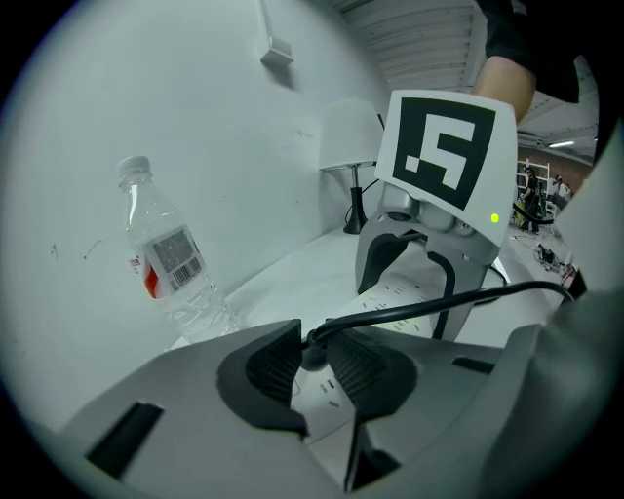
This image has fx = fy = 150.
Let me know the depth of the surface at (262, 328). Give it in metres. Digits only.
0.082
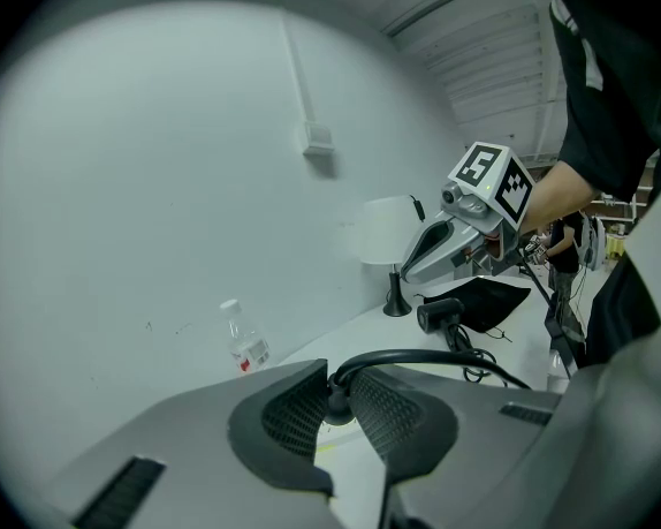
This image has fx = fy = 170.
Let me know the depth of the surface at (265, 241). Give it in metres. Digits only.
0.419
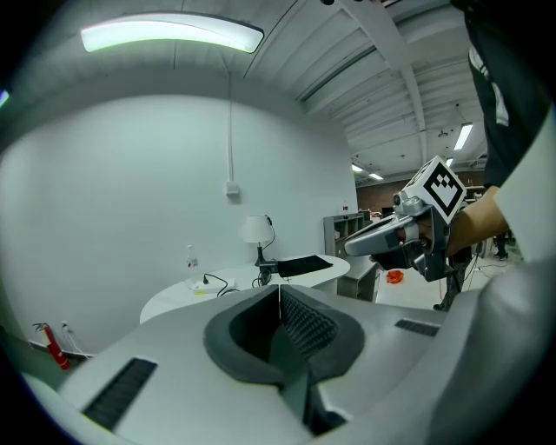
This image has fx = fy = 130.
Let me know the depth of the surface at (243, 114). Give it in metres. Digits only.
0.951
